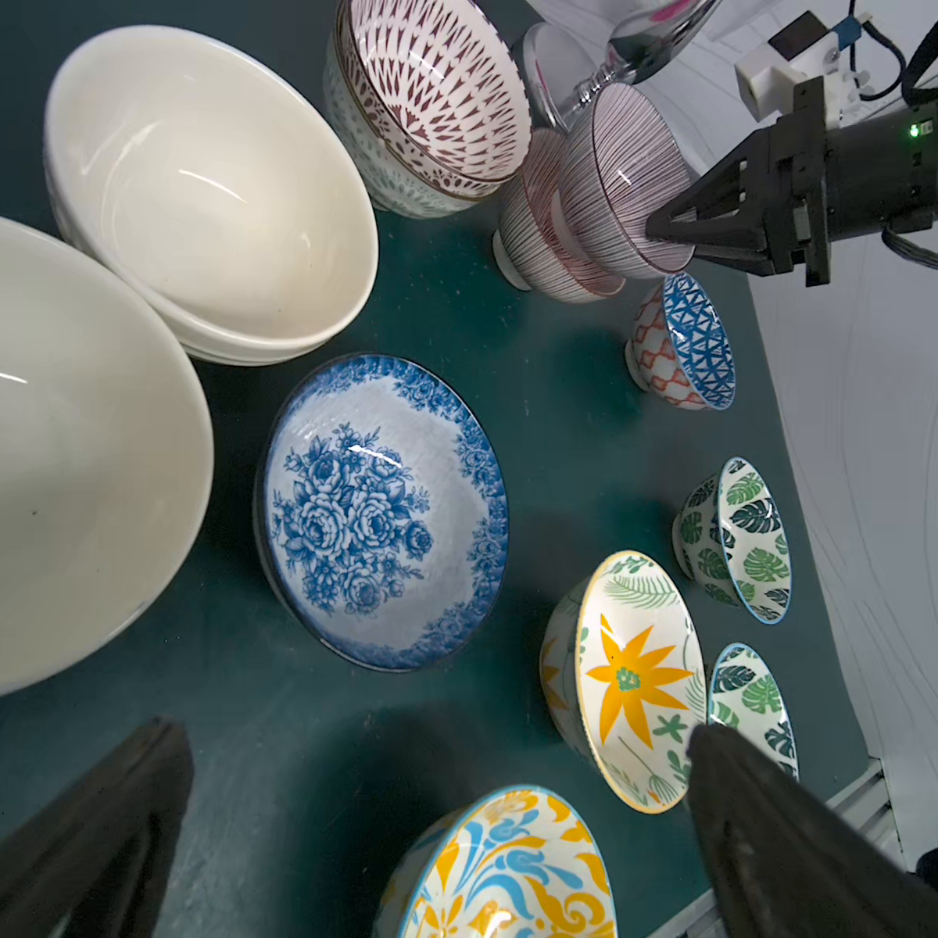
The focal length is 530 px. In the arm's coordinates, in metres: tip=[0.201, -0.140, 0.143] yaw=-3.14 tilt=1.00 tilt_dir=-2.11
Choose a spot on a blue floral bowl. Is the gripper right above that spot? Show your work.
Blue floral bowl: pixel (381, 510)
Spot straight below the gripper: (212, 703)
Gap right in the image ≈ 0.066 m
Gap up in the image ≈ 0.077 m
Image right, in the arm's axes = (cos(yaw), sin(yaw)) = (cos(-3.14), sin(-3.14)) = (-1.000, -0.002)
Image up, in the arm's axes = (-sin(yaw), cos(yaw)) = (0.002, -1.000)
Move = gap right × image right + gap up × image up = 0.066 × (-1.000, -0.002) + 0.077 × (0.002, -1.000) = (-0.066, -0.077) m
New position = tip + move = (0.201, -0.140) + (-0.066, -0.077) = (0.135, -0.217) m
Distance to move = √((-0.066)² + (-0.077)²) = 0.101 m
Lined up (within 0.02 m)? 0.101 ≥ 0.02, so no
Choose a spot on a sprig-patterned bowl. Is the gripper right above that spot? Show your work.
Sprig-patterned bowl: pixel (621, 656)
Spot straight below the gripper: (212, 703)
Gap right in the image ≈ 0.246 m
Gap up in the image ≈ 0.014 m
Image right, in the arm's axes = (cos(yaw), sin(yaw)) = (cos(-3.14), sin(-3.14)) = (-1.000, -0.002)
Image up, in the arm's axes = (-sin(yaw), cos(yaw)) = (0.002, -1.000)
Move = gap right × image right + gap up × image up = 0.246 × (-1.000, -0.002) + 0.014 × (0.002, -1.000) = (-0.246, -0.014) m
New position = tip + move = (0.201, -0.140) + (-0.246, -0.014) = (-0.045, -0.154) m
Distance to move = √((-0.246)² + (-0.014)²) = 0.246 m
Lined up (within 0.02 m)? 0.246 ≥ 0.02, so no
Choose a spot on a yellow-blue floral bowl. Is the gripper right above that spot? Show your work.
Yellow-blue floral bowl: pixel (502, 871)
Spot straight below the gripper: (212, 703)
Gap right in the image ≈ 0.132 m
Gap up in the image ≈ -0.071 m
Image right, in the arm's axes = (cos(yaw), sin(yaw)) = (cos(-3.14), sin(-3.14)) = (-1.000, -0.002)
Image up, in the arm's axes = (-sin(yaw), cos(yaw)) = (0.002, -1.000)
Move = gap right × image right + gap up × image up = 0.132 × (-1.000, -0.002) + (-0.071) × (0.002, -1.000) = (-0.132, 0.071) m
New position = tip + move = (0.201, -0.140) + (-0.132, 0.071) = (0.069, -0.069) m
Distance to move = √((-0.132)² + 0.071²) = 0.150 m
Lined up (within 0.02 m)? 0.150 ≥ 0.02, so no
